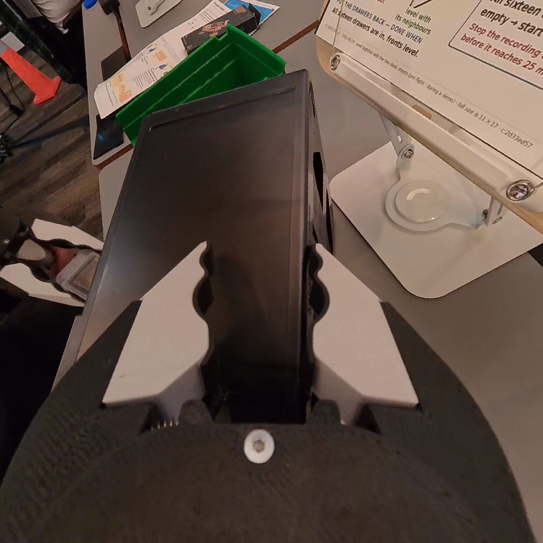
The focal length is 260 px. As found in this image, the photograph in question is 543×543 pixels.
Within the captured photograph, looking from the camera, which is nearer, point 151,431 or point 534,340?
point 151,431

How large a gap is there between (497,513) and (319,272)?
0.077 metres

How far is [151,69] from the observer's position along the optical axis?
645 mm

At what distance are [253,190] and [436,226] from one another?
0.885 ft

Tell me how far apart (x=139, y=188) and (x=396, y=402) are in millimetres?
220

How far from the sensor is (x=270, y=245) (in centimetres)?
14.8

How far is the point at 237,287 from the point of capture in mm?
145

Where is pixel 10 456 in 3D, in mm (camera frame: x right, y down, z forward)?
(-338, 239, 318)

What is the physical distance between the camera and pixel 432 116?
0.195 m

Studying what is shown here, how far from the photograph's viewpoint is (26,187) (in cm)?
212.8

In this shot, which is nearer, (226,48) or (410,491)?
(410,491)

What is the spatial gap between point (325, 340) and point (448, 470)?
0.120ft

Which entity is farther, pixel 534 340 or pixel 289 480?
pixel 534 340

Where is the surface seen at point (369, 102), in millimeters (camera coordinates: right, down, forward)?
(87, -151, 231)

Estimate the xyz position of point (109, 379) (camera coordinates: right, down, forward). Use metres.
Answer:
(-0.041, 0.027, 0.064)

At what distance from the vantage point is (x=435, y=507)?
0.044 meters

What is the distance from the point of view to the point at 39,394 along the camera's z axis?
380 mm

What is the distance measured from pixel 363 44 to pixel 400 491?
31.0 cm

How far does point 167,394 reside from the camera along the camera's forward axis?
0.062 m

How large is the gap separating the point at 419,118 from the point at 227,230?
0.535ft

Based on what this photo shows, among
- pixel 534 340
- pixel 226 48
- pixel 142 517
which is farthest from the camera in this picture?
pixel 226 48

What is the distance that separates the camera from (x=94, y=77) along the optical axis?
83.4 centimetres

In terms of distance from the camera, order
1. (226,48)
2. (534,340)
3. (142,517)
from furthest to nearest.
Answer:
(226,48) → (534,340) → (142,517)
